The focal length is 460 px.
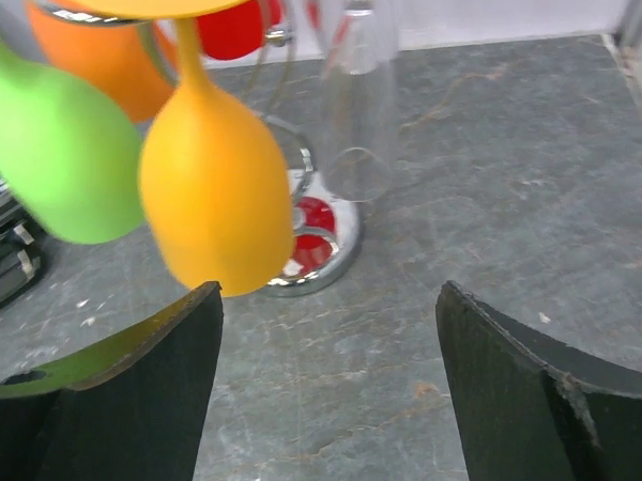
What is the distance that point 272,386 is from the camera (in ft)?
1.34

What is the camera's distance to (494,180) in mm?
480

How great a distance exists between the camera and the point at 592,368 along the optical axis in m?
0.08

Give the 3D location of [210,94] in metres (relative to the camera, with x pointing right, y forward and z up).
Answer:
(-0.046, 0.193, 0.061)

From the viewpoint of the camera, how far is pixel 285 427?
0.39 m

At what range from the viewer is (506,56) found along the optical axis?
57.0 cm

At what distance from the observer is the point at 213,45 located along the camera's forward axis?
368 mm

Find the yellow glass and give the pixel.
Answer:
(215, 194)

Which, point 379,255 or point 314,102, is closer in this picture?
point 379,255

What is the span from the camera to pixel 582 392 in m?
0.06

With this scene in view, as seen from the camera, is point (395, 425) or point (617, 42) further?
point (617, 42)

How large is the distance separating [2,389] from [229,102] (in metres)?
0.16

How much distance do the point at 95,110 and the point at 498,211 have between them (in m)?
0.37

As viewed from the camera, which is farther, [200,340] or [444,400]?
[444,400]

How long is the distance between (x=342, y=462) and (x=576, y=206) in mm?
326

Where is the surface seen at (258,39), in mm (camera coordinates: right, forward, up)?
(-49, 365, 160)

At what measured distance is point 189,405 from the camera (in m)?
0.12

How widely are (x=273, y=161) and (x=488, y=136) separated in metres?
0.36
